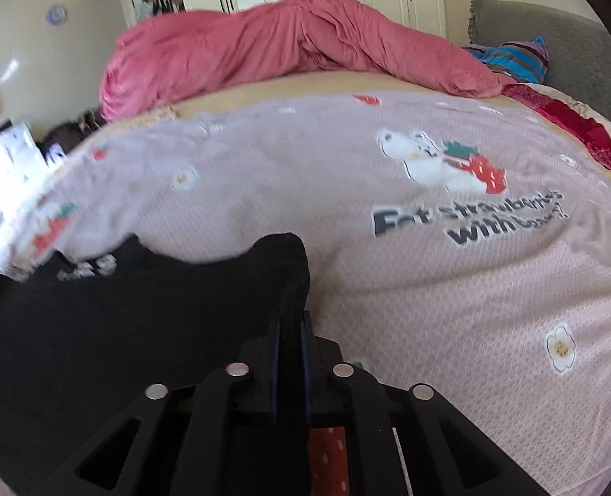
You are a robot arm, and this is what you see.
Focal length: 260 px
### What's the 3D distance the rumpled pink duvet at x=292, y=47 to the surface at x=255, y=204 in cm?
88.8

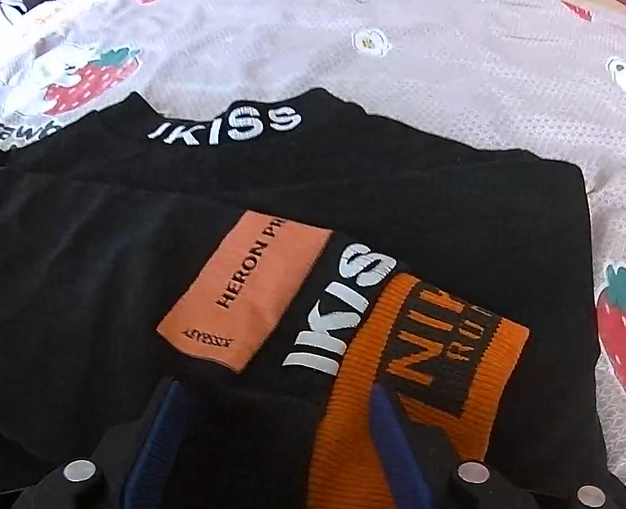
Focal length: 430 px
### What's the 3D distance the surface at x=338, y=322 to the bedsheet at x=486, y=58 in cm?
27.3

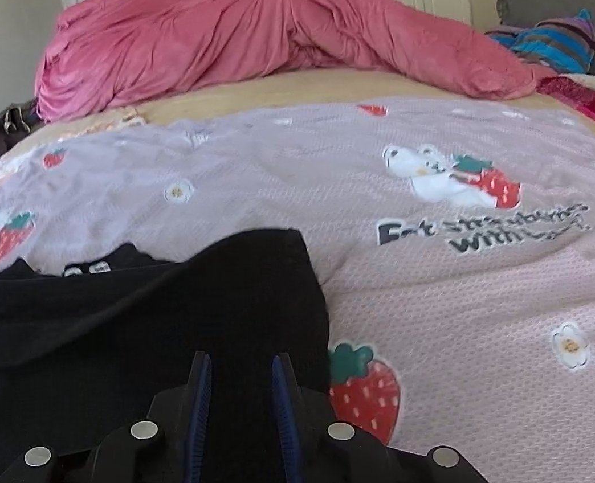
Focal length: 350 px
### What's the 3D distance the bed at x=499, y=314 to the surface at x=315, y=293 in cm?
12.3

